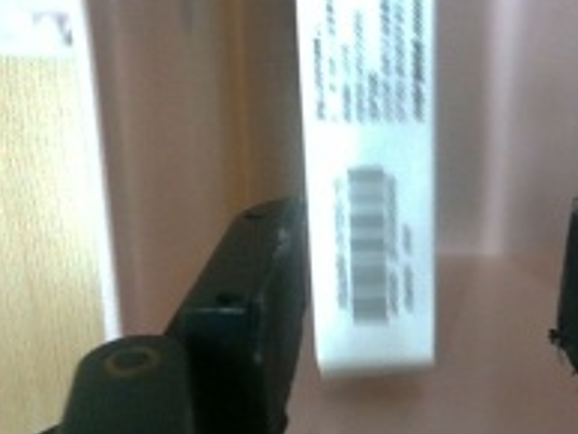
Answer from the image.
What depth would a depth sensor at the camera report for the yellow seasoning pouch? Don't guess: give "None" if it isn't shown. None
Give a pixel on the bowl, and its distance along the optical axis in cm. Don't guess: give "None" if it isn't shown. None
Does the carton fall at a range of less than 5.7cm from the camera? Don't guess: give "None" if it isn't shown. No.
